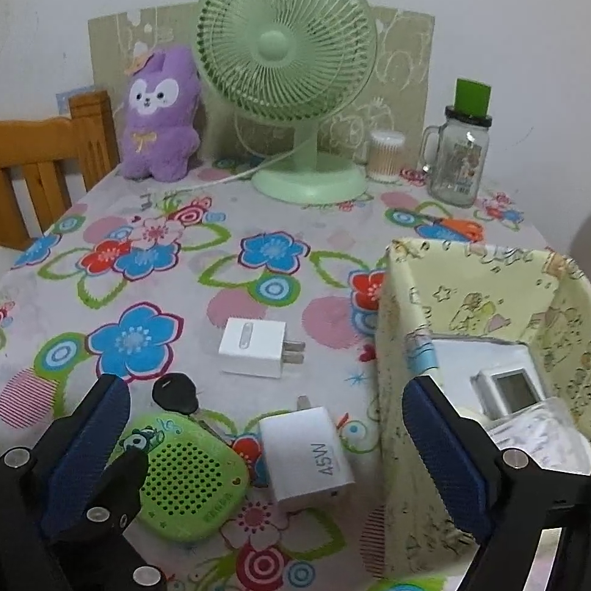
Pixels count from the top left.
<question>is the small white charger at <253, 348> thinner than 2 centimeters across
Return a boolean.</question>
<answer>false</answer>
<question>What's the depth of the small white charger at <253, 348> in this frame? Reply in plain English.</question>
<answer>From the lens, the small white charger at <253, 348> is about 26.4 centimeters away.</answer>
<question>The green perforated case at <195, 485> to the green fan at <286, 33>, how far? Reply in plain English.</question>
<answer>The actual distance between the green perforated case at <195, 485> and the green fan at <286, 33> is close to 40.4 centimeters.</answer>
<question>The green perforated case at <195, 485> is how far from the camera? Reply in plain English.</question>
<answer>The image puts the green perforated case at <195, 485> at a depth of 19.6 centimeters.</answer>
